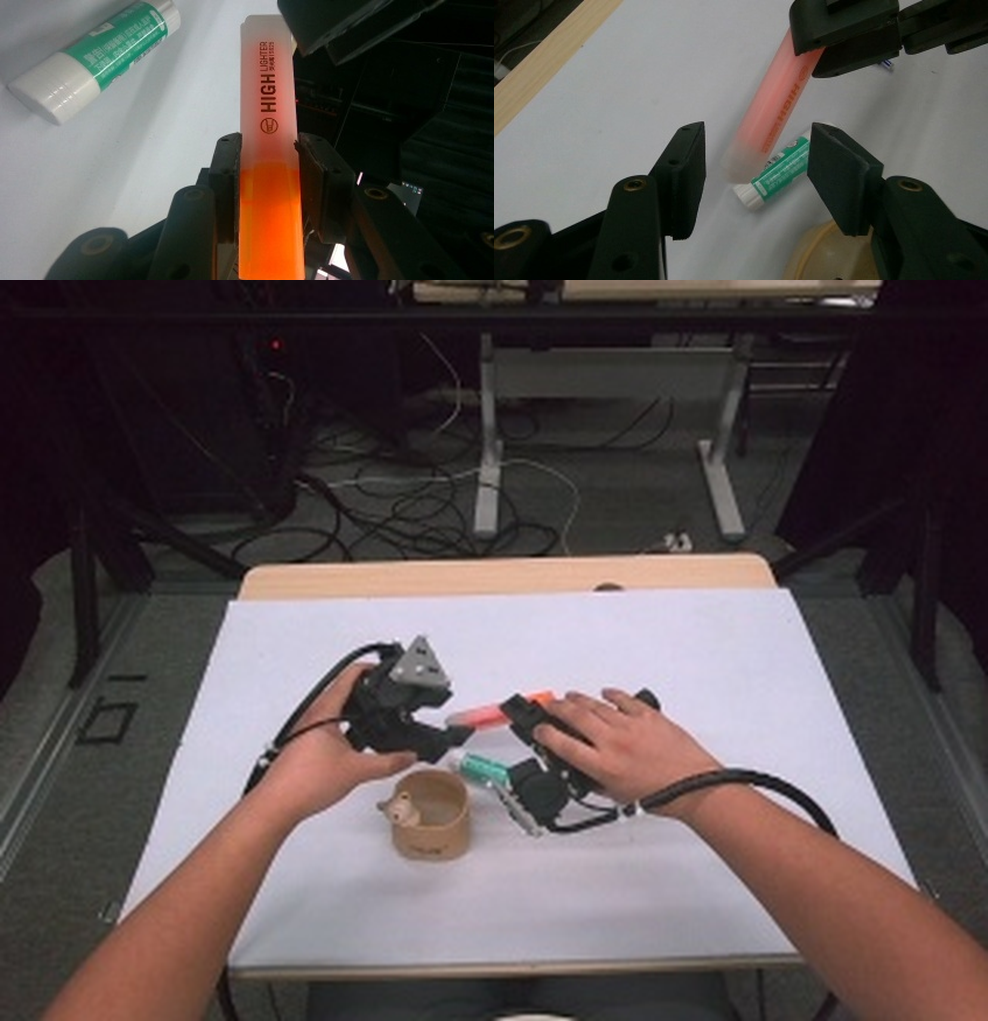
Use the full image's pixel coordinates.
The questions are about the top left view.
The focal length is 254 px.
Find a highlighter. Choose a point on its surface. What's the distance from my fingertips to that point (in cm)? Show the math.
Where the fingertips would meet: pixel (266, 154), depth ≈ 11.2 cm
Highlighter: pixel (270, 175), depth ≈ 8.4 cm
Ahead = object depth - fingertip depth = 8.4 - 11.2 = -2.8 cm
Right of the fingertips ≈ -0.1 cm
Down from the fingertips ≈ 0.5 cm
Distance = sqrt(ahead^2 + right^2 + down^2) = sqrt((-2.8)^2 + (-0.1)^2 + 0.5^2) = 2.8 cm
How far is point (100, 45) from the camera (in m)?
0.125
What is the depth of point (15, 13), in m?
0.109
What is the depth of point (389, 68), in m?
1.561
